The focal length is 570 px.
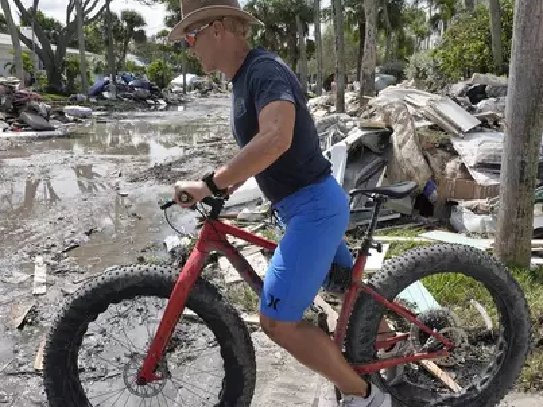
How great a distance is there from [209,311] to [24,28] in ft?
223

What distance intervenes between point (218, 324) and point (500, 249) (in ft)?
10.4

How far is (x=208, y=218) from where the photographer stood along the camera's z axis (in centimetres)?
266

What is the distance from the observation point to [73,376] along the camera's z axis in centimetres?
272

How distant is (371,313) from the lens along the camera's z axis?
2815mm

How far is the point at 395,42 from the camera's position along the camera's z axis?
56567mm

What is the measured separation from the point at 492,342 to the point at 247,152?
7.23ft

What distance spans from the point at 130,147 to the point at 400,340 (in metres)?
14.1

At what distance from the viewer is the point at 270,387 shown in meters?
3.63

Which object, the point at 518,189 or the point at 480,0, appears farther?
the point at 480,0

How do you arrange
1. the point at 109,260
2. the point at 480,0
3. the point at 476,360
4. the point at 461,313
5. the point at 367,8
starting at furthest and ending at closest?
1. the point at 480,0
2. the point at 367,8
3. the point at 109,260
4. the point at 461,313
5. the point at 476,360

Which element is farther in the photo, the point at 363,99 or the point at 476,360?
the point at 363,99

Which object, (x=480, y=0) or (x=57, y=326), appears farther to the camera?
(x=480, y=0)

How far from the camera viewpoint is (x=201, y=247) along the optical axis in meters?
2.66

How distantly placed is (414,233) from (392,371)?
12.0ft

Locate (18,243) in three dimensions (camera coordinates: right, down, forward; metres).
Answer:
(-3.10, 0.49, 6.86)

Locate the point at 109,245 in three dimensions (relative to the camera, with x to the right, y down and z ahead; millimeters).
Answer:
(-1974, 518, 6878)

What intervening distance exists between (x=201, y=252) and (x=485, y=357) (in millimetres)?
1903

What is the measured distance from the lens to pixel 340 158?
24.4ft

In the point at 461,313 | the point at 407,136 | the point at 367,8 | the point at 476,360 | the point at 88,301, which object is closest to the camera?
the point at 88,301

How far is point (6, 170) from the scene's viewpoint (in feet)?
38.9

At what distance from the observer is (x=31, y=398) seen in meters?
3.50

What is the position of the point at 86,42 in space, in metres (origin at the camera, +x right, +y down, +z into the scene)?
(-22.44, -19.55, 68.81)
